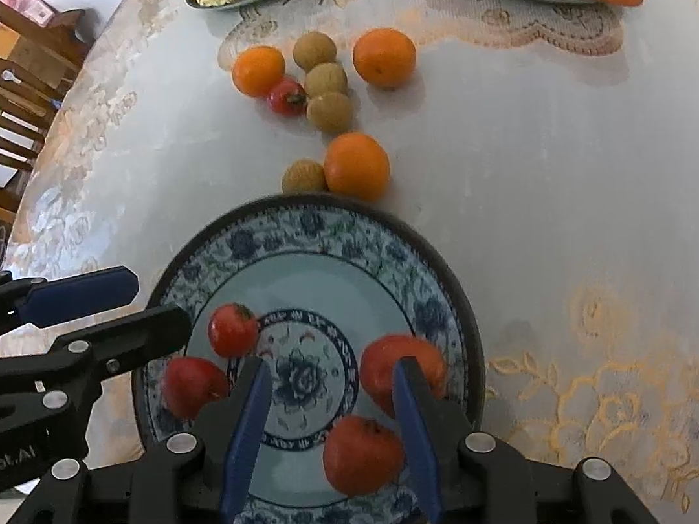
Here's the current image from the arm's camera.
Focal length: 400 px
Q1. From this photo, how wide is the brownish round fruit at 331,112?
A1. 2.5 centimeters

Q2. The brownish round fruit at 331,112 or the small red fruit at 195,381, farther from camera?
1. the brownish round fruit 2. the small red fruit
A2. 1

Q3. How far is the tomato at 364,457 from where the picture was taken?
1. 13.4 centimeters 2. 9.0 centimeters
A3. 1

